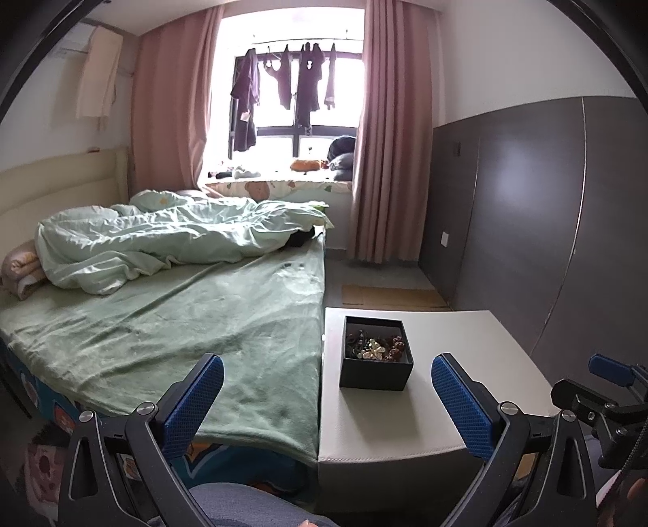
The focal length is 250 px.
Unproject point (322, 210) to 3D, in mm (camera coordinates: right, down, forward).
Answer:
(-22, -456, 1556)

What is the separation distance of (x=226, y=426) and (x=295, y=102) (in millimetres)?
2651

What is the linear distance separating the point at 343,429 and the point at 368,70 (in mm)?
2032

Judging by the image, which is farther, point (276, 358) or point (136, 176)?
point (136, 176)

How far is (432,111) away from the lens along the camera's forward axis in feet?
4.895

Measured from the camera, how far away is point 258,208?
1.264 metres

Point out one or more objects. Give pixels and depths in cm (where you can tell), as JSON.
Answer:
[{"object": "jewelry", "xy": [376, 347], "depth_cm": 39.2}, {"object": "green bed", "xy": [182, 316], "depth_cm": 48.8}, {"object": "white tabletop", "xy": [457, 357]}]

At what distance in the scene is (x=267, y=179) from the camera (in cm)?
190.2

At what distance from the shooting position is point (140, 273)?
67.1cm

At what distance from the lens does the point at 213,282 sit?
654 millimetres

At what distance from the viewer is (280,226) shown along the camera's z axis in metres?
0.952

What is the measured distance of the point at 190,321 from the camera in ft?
1.568

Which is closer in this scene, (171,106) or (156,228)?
(156,228)

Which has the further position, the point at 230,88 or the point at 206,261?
the point at 230,88

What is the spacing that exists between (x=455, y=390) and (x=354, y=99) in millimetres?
2941

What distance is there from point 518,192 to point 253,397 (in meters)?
1.169

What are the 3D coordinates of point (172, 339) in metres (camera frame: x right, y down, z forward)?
(-0.302, 0.112, 0.414)

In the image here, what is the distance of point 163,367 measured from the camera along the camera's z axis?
0.349m
